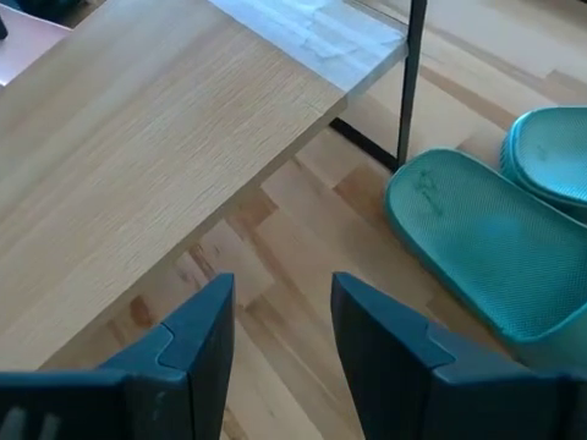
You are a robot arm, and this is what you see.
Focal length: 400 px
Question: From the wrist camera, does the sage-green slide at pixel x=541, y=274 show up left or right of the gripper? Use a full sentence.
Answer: From the hand's current position, the sage-green slide at pixel x=541, y=274 is to the right.

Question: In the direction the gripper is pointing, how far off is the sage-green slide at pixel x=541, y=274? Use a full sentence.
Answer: Only counting the approach direction, the sage-green slide at pixel x=541, y=274 is forward of the fingertip plane by 129 mm.

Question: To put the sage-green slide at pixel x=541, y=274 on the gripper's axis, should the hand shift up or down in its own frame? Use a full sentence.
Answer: In the gripper frame, the vertical direction toward the sage-green slide at pixel x=541, y=274 is down.

